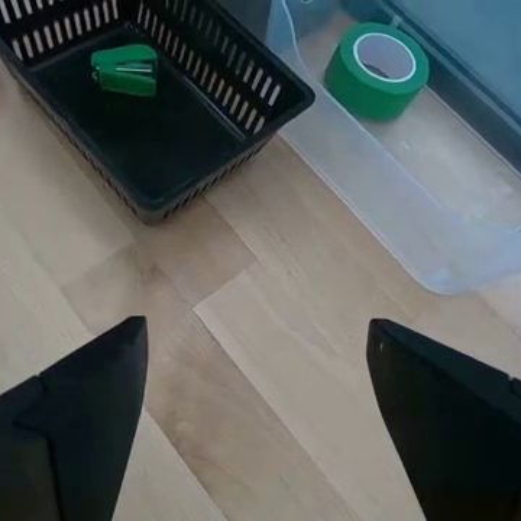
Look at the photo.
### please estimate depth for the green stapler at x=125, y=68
28 centimeters.

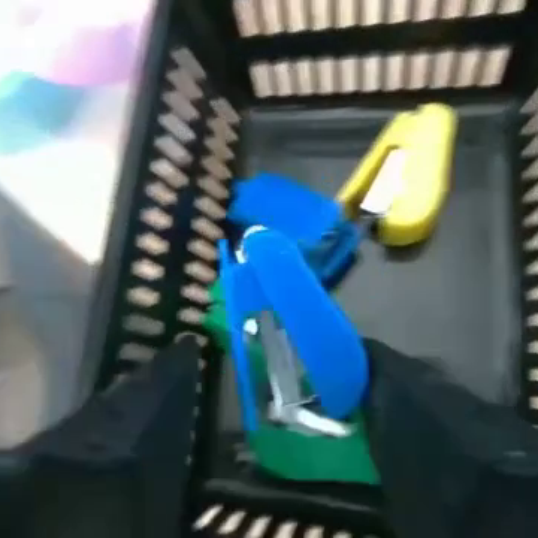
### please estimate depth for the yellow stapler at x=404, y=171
13 centimeters.

